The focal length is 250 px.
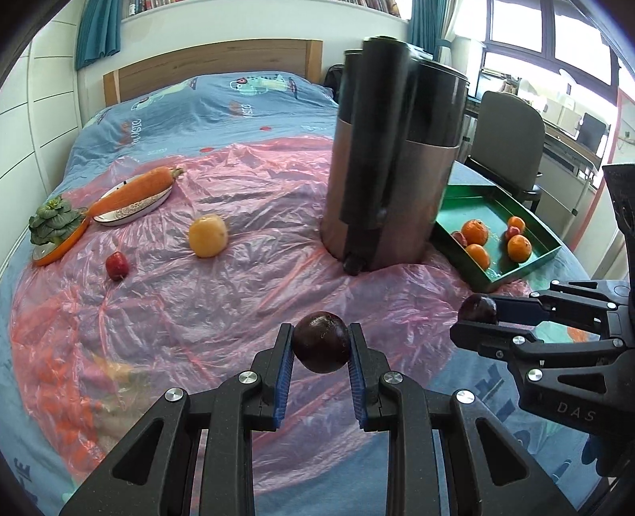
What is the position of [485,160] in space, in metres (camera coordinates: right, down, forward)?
(0.885, -0.528, 0.999)

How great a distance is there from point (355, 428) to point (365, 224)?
154 mm

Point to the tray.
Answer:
(497, 273)

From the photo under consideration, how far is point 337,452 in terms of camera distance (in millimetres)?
133

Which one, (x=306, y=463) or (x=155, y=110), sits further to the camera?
(x=155, y=110)

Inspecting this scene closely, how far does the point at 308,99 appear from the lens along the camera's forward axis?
3.762 feet

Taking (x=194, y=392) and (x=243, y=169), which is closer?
(x=194, y=392)

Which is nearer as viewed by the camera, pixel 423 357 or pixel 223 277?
pixel 423 357

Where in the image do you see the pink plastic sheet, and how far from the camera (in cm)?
(221,285), 24.2 cm

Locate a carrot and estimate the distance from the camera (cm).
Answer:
(132, 190), 34.1 cm

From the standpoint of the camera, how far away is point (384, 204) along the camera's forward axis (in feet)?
0.708

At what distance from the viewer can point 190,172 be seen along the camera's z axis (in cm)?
44.1

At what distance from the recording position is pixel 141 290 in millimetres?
225

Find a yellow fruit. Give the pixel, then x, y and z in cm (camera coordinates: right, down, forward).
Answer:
(208, 236), at (-12.4, -2.6, 25.9)

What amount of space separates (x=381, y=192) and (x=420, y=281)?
12.3 cm

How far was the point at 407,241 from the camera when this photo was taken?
0.835ft

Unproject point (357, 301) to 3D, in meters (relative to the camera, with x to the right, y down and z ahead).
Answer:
(0.038, 0.041, 0.227)

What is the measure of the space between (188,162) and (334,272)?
0.435 m

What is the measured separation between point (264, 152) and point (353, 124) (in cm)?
43.4

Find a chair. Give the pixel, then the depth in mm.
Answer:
[504,138], 838 mm

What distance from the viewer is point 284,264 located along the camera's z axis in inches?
10.54

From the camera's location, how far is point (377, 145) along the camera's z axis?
141 millimetres

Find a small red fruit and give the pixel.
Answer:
[116,265]
